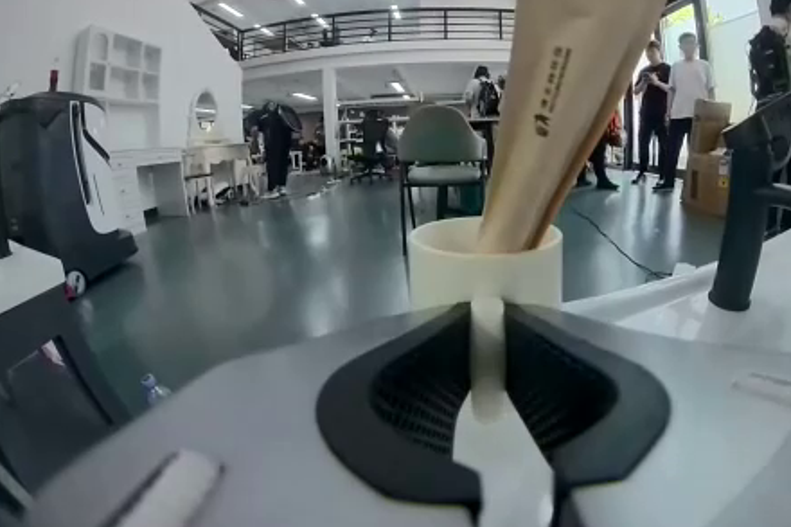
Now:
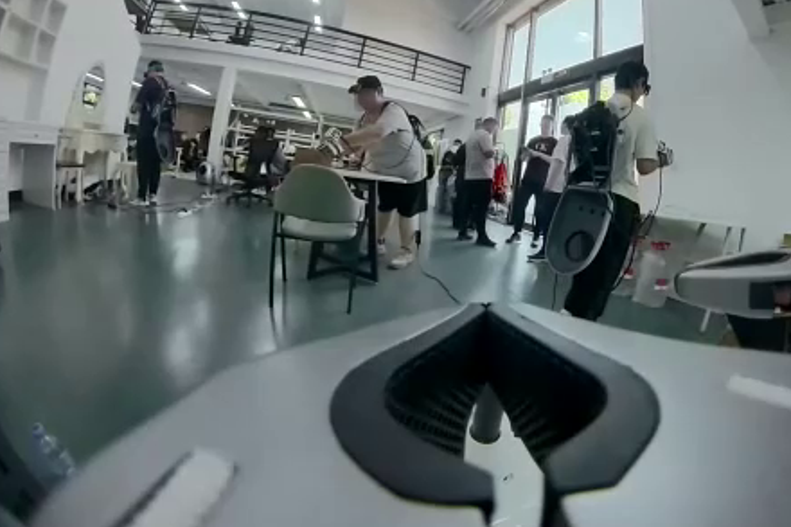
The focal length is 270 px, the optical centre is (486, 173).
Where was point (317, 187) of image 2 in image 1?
[436, 129]
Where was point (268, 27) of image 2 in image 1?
[352, 25]
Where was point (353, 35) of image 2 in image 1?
[432, 10]
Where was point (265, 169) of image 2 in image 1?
[380, 148]
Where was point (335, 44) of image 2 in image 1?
[418, 23]
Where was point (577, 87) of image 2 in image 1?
[679, 4]
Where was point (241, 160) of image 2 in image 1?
[357, 145]
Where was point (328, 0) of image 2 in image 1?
out of view
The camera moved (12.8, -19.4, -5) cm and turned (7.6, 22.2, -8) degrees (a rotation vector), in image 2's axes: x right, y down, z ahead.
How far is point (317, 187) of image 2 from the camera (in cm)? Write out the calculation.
Match in image 1: (436, 129)
Lens distortion: too large to triangulate
Estimated depth ≈ 118.1 cm
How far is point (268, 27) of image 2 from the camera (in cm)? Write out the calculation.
Match in image 1: (352, 25)
Lens distortion: too large to triangulate
Estimated depth ≈ 474.2 cm
